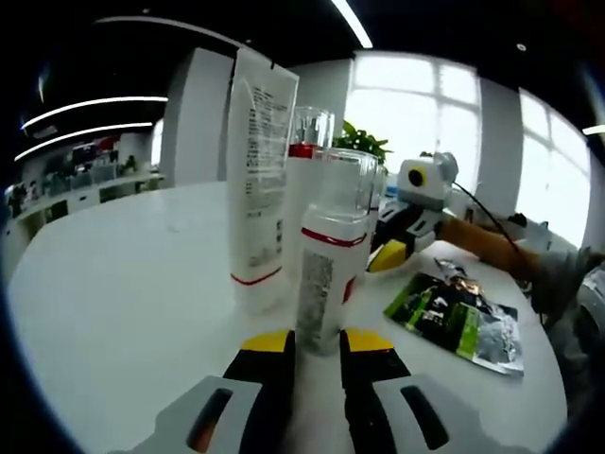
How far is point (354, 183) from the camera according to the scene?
8.5 cm

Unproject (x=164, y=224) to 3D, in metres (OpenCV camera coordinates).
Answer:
(-0.277, -0.027, 0.301)

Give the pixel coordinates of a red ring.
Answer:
(333, 239)

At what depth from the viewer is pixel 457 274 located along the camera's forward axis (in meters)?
0.232

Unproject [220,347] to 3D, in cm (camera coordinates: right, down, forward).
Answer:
(-6.1, 7.2, 10.9)

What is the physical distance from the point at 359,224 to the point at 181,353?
0.134 meters

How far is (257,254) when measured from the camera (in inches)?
5.04

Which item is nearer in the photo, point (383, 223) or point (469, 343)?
point (469, 343)

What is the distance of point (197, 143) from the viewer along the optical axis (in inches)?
84.08

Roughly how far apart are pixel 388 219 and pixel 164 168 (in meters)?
3.008

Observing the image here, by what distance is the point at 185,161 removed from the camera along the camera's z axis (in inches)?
82.21

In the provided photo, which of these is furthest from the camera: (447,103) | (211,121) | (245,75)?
(211,121)

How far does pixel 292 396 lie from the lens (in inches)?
3.35

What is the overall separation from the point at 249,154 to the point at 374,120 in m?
2.599

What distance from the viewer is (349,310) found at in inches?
6.43

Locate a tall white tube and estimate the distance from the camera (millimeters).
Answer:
(257, 180), 111 millimeters

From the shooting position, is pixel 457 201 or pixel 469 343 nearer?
pixel 469 343

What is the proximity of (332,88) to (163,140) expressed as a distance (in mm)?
2502

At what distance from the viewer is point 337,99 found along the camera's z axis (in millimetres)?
2163

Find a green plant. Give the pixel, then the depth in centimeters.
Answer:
(364, 147), 90.1 centimeters
